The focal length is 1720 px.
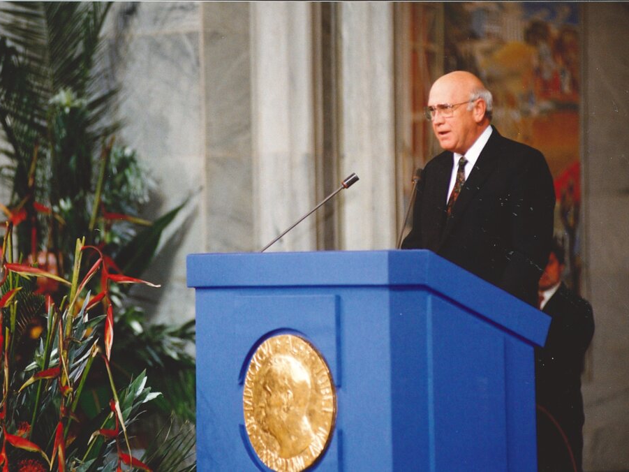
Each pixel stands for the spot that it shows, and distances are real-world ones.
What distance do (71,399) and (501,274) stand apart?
4.63 ft

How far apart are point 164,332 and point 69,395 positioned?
3836mm

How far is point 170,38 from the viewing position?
9230mm

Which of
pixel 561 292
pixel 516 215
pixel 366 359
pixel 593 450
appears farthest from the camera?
pixel 593 450

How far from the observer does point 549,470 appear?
22.9ft

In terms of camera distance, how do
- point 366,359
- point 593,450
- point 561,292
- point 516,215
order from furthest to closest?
point 593,450 > point 561,292 > point 516,215 > point 366,359

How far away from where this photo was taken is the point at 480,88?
5.75 m

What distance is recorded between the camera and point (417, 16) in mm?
9621

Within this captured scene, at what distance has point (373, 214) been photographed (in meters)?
9.16

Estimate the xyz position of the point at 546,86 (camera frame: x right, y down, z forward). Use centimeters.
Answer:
(143, -92, 1060)

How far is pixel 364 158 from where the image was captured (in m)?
9.21

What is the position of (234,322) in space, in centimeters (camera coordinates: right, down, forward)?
(-20, 22, 433)

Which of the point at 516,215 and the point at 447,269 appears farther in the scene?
the point at 516,215

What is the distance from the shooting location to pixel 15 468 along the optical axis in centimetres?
485

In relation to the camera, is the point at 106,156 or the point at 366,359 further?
the point at 106,156

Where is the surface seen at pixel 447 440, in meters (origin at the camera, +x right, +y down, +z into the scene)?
(0.31, 0.48, 4.03)

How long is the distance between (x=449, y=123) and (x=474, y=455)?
1.89 m

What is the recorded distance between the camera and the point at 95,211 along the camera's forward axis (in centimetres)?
832

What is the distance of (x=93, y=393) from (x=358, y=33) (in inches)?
100

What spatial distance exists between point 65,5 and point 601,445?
4.15 metres

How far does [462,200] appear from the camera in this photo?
5526 mm

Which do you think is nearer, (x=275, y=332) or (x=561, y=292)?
(x=275, y=332)

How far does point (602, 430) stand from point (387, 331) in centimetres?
674
